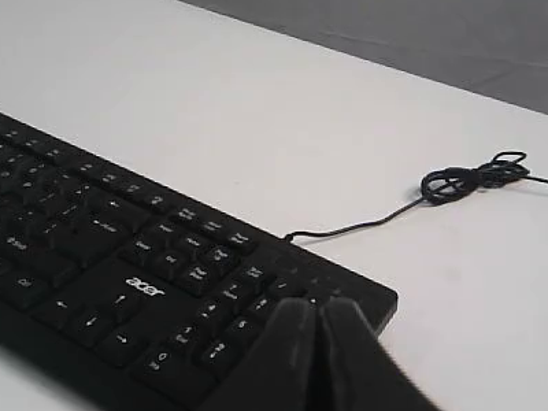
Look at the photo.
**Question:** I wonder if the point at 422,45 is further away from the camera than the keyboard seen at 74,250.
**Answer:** yes

